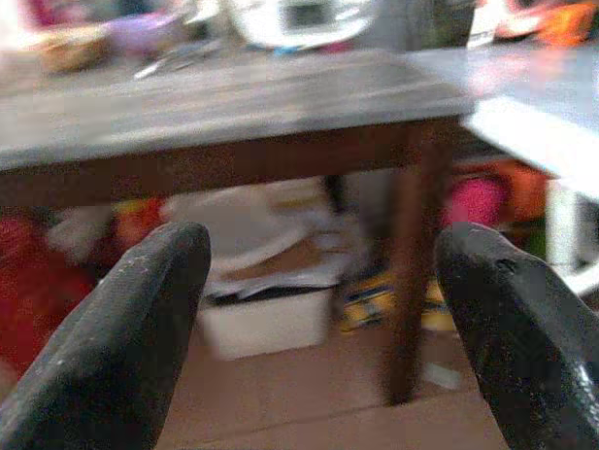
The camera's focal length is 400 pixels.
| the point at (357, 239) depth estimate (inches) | 40 |
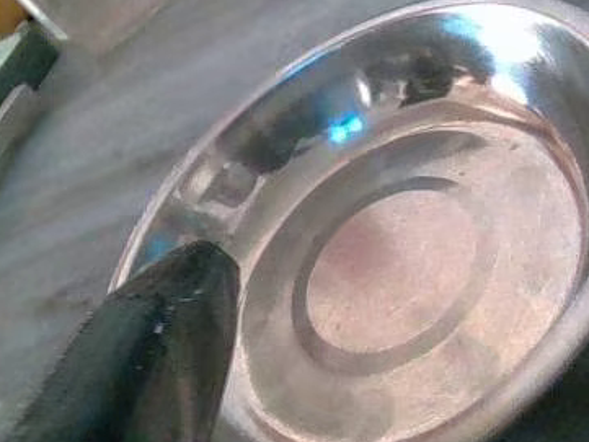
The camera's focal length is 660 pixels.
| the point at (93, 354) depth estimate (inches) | 3 |
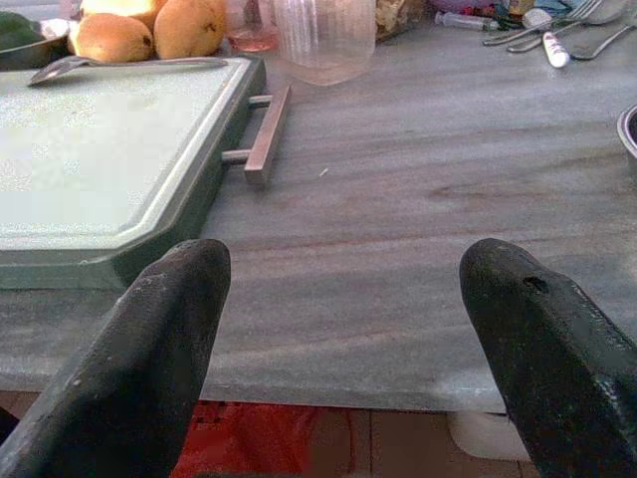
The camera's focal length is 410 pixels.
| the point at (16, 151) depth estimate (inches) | 10 |
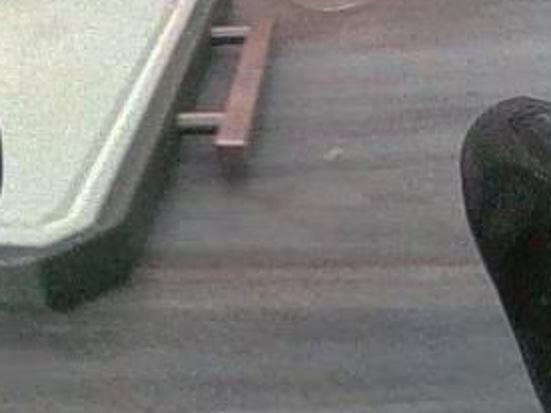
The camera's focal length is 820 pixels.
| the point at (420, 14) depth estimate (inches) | 17 |
